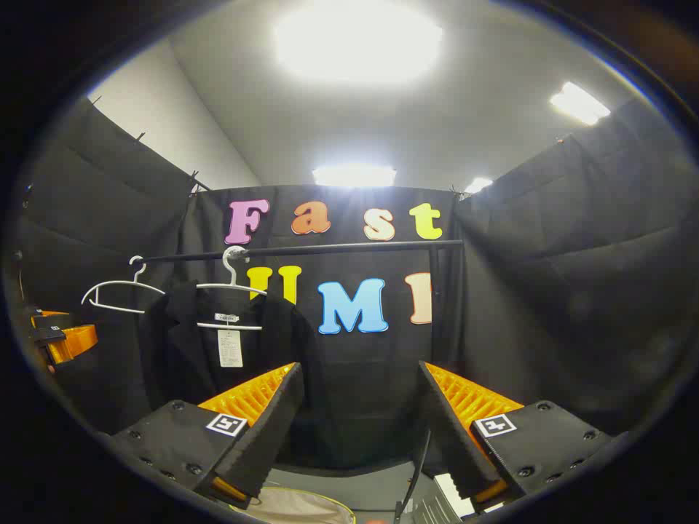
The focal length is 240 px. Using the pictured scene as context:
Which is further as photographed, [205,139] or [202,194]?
[205,139]

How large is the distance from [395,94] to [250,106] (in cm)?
173.7

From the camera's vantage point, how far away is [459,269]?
3.512 feet

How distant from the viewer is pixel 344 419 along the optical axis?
0.855 meters

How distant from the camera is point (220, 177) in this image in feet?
8.619

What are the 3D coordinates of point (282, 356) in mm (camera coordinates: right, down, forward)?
(-149, 235, 459)

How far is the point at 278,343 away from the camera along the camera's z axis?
0.466 m

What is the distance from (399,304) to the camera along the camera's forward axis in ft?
3.543

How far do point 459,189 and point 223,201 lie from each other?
1.645 m

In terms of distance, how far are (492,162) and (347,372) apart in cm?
373.4

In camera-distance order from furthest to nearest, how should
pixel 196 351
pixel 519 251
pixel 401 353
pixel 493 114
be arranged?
pixel 493 114, pixel 401 353, pixel 519 251, pixel 196 351

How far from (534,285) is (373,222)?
923 millimetres

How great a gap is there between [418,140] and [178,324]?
3.320 m

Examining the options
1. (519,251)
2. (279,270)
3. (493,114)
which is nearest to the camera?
(519,251)

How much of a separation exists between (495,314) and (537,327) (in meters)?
0.217

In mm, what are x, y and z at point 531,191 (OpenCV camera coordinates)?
(799, -364, 750)

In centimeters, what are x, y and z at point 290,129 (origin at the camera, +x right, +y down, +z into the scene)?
(-80.7, -198.4, 253.1)

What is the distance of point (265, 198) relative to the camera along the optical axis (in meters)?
1.385

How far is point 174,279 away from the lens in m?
1.088

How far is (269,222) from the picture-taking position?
1326mm

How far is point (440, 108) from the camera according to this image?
2073 millimetres

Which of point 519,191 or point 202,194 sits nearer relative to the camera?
point 519,191

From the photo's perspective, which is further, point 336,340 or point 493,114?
point 493,114
